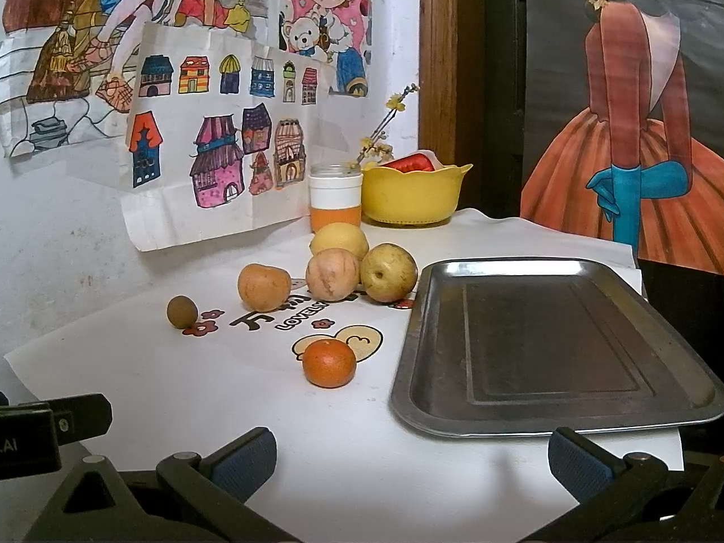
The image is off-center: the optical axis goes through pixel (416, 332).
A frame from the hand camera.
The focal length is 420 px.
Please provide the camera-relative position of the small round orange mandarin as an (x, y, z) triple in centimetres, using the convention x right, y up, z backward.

[-5.0, -1.9, -24.8]

